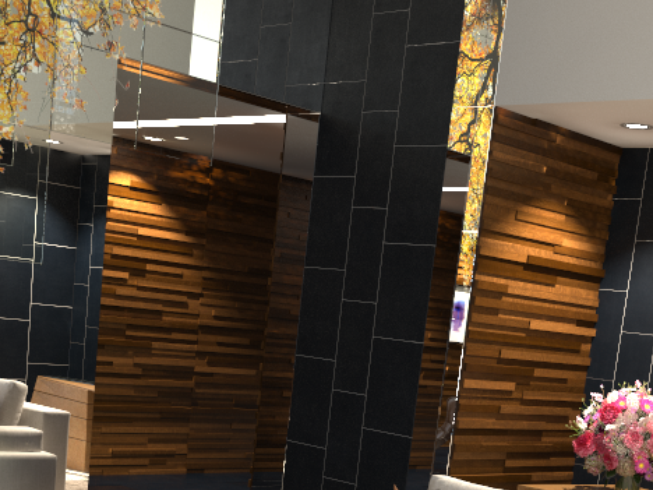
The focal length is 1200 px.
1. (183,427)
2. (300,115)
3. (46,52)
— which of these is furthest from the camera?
(183,427)

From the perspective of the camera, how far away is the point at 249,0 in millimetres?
7535

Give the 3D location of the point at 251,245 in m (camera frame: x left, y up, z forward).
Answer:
(0.69, -0.02, 11.49)

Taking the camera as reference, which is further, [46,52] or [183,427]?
[183,427]

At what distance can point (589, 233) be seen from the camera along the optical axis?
772cm

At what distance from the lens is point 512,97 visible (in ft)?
22.7

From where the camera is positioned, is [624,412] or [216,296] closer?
[624,412]

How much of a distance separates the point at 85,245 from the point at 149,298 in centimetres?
396

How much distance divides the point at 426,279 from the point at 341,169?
101 cm

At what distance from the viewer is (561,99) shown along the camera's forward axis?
6692 millimetres

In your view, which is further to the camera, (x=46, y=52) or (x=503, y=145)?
(x=503, y=145)

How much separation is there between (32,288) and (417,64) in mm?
2583

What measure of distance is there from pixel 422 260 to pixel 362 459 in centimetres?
126

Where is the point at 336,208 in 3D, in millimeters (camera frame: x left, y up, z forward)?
(-66, 207, 7778)

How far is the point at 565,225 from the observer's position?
296 inches

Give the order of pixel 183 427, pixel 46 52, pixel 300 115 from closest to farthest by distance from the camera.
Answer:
1. pixel 46 52
2. pixel 300 115
3. pixel 183 427

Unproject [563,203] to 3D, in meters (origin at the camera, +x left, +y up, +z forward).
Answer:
(-1.42, 0.24, 7.51)

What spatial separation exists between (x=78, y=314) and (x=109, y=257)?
146 inches

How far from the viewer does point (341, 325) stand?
7639 mm

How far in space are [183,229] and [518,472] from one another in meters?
4.54

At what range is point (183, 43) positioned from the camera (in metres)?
6.05

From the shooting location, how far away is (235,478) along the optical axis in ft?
36.2

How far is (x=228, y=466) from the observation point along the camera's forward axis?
11.3 m
